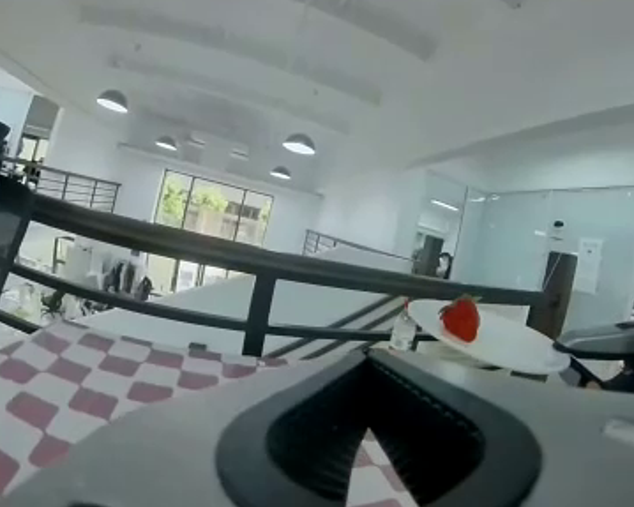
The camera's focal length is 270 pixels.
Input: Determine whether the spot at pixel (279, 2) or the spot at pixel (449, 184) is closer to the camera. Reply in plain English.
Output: The spot at pixel (279, 2) and the spot at pixel (449, 184) differ in depth, and the closer of them is the spot at pixel (279, 2).
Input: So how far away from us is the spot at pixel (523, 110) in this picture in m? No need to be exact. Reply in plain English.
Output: The spot at pixel (523, 110) appears at a camera distance of 1.6 m.
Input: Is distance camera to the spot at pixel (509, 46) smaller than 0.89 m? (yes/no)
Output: No
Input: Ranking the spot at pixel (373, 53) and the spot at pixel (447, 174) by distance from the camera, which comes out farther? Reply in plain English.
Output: For the spot at pixel (373, 53) versus the spot at pixel (447, 174), the deeper object is the spot at pixel (447, 174).
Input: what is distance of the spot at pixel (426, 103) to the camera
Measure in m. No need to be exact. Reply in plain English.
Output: Measured from the camera, the spot at pixel (426, 103) is 3.0 m away.
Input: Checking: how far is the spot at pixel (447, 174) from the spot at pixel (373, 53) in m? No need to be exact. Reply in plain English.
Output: The straight-line distance between the spot at pixel (447, 174) and the spot at pixel (373, 53) is 2.3 m.
